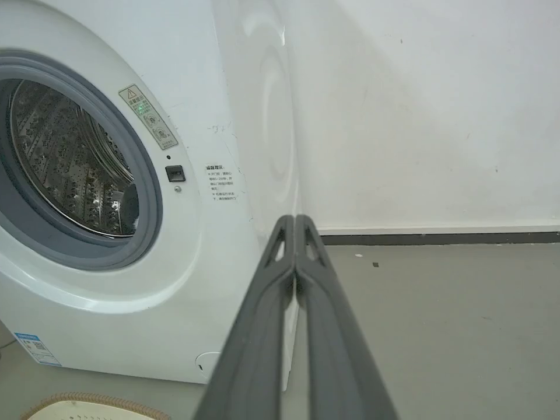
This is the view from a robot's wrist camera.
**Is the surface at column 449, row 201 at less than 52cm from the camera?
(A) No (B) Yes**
A

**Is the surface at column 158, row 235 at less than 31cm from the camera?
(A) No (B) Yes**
A

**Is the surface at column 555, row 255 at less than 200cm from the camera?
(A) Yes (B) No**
A

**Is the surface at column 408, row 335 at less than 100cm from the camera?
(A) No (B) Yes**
B

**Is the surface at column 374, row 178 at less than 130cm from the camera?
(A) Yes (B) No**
A

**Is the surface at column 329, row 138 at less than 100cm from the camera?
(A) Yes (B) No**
A

